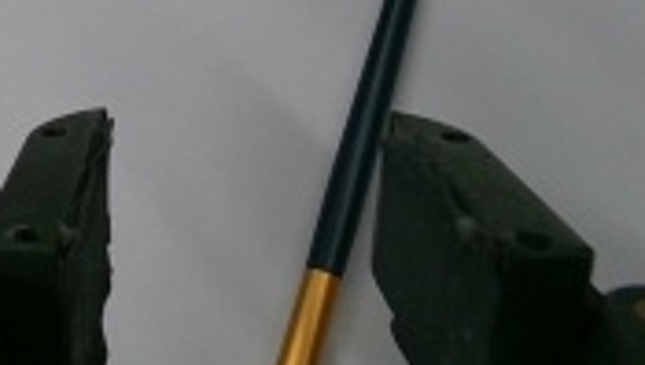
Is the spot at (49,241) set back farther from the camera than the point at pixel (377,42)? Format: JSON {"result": false}
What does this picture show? A slim dark stick with a gold-coloured section lies on a plain pale grey surface between the two dark jaws of a gripper.
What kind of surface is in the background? A plain, pale grey surface
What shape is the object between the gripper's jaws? Long, thin and straight
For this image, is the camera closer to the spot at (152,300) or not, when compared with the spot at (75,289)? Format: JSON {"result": false}
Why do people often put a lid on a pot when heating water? A lid keeps the heat in, so the water boils sooner.
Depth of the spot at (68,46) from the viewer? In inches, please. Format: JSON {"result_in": 7.0}
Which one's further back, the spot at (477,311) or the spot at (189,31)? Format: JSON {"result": "spot at (189,31)"}
